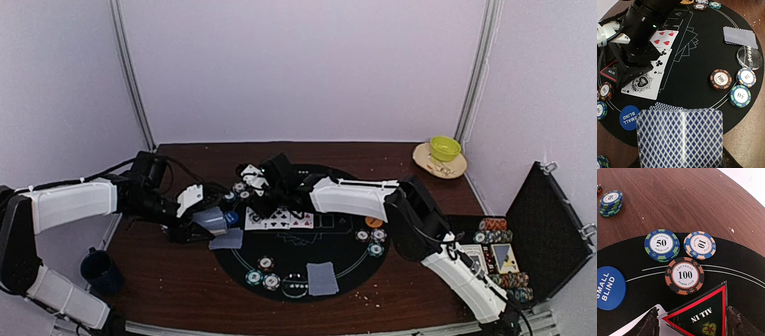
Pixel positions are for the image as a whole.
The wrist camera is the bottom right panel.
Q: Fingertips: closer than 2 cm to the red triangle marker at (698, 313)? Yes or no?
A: Yes.
